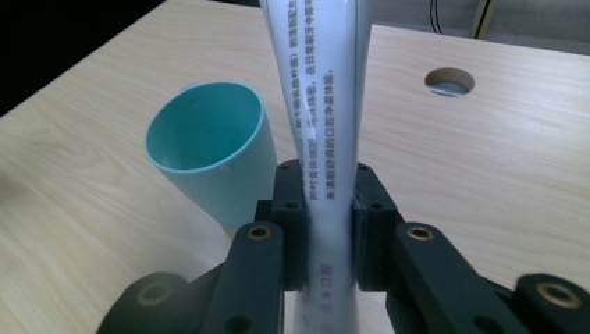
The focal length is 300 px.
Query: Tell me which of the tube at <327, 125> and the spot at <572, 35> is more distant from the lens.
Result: the spot at <572, 35>
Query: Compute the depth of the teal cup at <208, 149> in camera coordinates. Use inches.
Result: roughly 11 in
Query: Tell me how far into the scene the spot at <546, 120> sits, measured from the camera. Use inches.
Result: roughly 11 in
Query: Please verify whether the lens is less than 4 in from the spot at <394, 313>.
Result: yes
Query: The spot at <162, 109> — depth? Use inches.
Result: roughly 9 in
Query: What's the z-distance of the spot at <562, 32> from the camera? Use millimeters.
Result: roughly 1113 mm
